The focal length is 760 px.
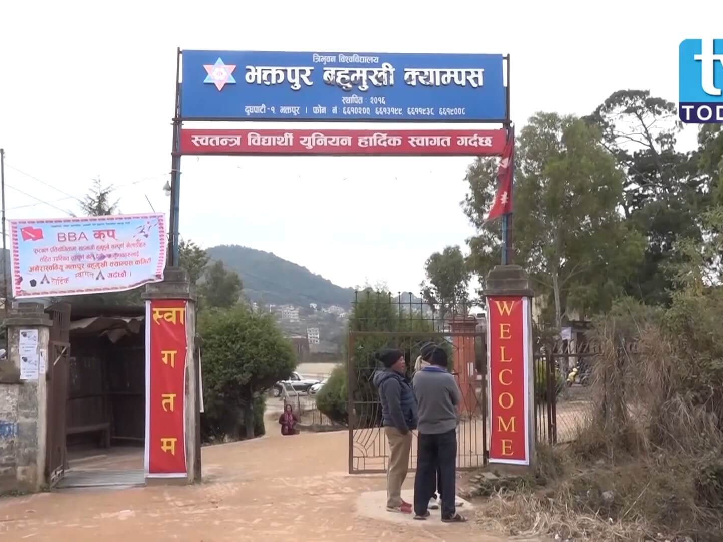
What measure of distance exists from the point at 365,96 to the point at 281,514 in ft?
18.7

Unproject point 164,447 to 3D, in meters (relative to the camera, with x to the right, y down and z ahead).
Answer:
(-2.51, 2.26, 9.61)

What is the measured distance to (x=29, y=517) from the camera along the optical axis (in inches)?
313

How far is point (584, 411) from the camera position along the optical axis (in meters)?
9.96

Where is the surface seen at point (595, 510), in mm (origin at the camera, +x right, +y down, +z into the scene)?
(2401, 2459, 7866)

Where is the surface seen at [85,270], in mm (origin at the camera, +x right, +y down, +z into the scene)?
(-3539, -10, 9633)

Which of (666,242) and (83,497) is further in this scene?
(666,242)

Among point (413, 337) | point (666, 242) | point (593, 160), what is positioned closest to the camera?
point (413, 337)

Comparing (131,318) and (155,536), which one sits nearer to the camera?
(155,536)

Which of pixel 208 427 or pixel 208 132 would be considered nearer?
pixel 208 132

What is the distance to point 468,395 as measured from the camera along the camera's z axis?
47.1 ft

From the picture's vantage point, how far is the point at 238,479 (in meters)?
10.3

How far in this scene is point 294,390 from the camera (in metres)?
42.5

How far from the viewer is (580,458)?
373 inches

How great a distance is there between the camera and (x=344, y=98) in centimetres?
1054

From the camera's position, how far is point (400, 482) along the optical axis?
801 cm

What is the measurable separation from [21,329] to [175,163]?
9.72ft

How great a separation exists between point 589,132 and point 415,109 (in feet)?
64.2

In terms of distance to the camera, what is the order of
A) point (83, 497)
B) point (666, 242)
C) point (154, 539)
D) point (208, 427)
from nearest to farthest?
point (154, 539) < point (83, 497) < point (208, 427) < point (666, 242)

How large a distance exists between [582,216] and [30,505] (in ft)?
78.2

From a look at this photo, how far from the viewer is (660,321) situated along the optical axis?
9.99 m

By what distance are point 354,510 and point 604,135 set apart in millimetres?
32936

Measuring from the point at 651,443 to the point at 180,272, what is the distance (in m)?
6.24
